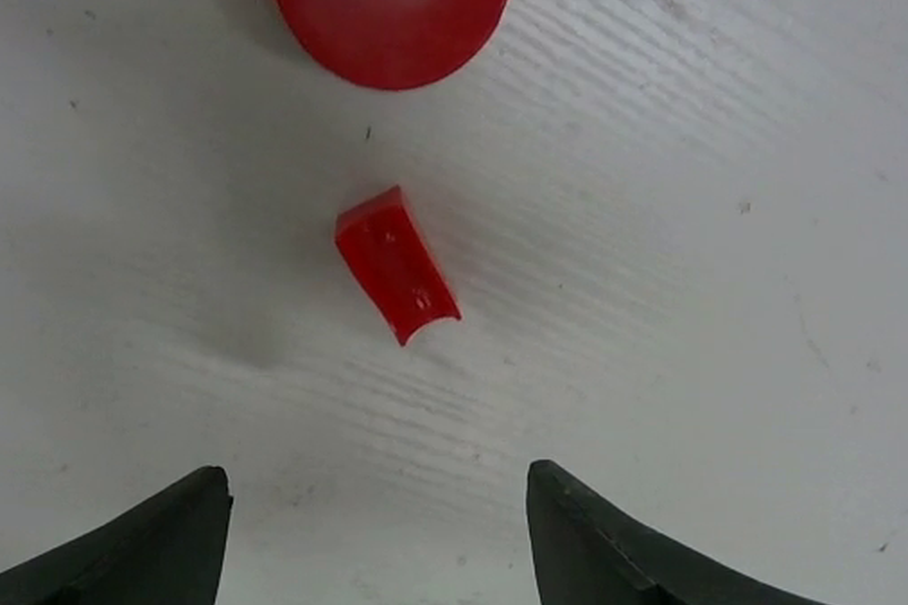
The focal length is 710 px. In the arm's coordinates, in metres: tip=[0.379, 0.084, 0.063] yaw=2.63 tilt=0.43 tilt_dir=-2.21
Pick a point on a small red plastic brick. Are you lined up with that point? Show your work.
Small red plastic brick: at (381, 243)
Spot straight below the gripper: (373, 401)
Error right in the image: about 0.003 m
Error up in the image: about 0.044 m
Image right, in the arm's axes = (cos(yaw), sin(yaw)) = (cos(2.63), sin(2.63)) = (-0.872, 0.490)
Image up, in the arm's axes = (-sin(yaw), cos(yaw)) = (-0.490, -0.872)
Move = error right * image right + error up * image up = 0.003 * (-0.872, 0.490) + 0.044 * (-0.490, -0.872) = (-0.024, -0.037) m
Goal = tip + move = (0.379, 0.084) + (-0.024, -0.037) = (0.355, 0.047) m
Distance to move = sqrt((-0.024)^2 + (-0.037)^2) = 0.044 m
Lined up (within 0.02 m)? 0.044 >= 0.02, so no
